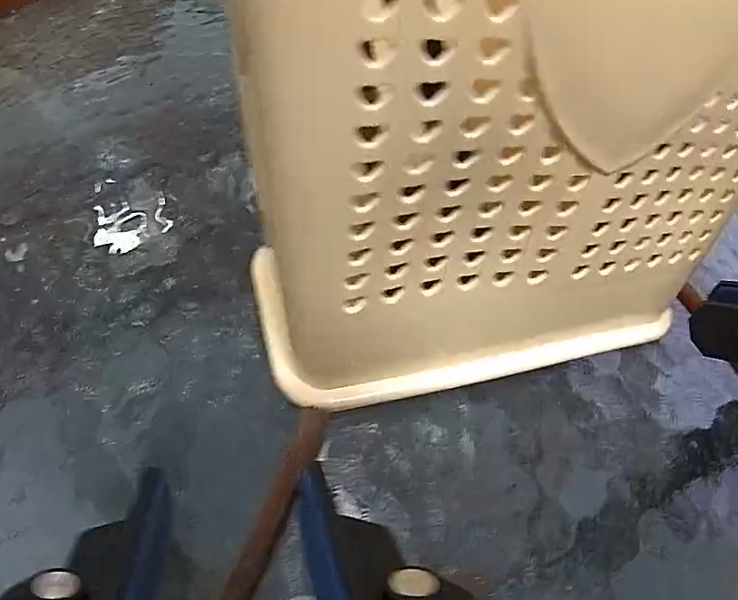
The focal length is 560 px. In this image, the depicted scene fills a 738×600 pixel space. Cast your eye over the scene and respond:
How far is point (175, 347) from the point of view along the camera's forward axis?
0.498 ft

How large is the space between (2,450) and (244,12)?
129 mm

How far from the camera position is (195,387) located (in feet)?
0.473

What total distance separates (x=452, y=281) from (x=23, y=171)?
195mm

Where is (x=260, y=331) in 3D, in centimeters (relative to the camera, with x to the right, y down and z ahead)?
(-3.1, 0.9, 15.9)

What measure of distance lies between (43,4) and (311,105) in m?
0.446

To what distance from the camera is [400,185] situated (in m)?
0.091

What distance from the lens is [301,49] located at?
67 mm

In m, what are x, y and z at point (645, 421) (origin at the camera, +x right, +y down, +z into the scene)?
(0.085, 0.034, 0.150)

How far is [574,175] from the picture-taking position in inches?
3.98

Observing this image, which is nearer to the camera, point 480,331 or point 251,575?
point 251,575

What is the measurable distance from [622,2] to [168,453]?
13.8 cm

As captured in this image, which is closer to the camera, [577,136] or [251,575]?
[577,136]

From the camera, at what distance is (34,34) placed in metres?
0.313

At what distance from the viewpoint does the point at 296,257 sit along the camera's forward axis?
0.102 meters

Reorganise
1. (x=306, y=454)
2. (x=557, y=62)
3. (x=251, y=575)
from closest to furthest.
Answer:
(x=557, y=62) → (x=251, y=575) → (x=306, y=454)

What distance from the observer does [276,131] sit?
0.262 ft

